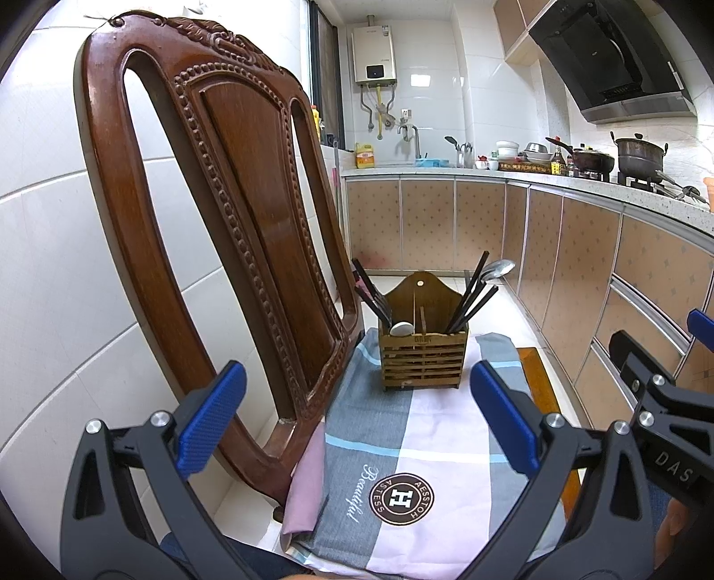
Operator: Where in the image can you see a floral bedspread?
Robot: I don't see the floral bedspread anywhere in the frame.
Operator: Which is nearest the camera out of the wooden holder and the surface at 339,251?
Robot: The wooden holder.
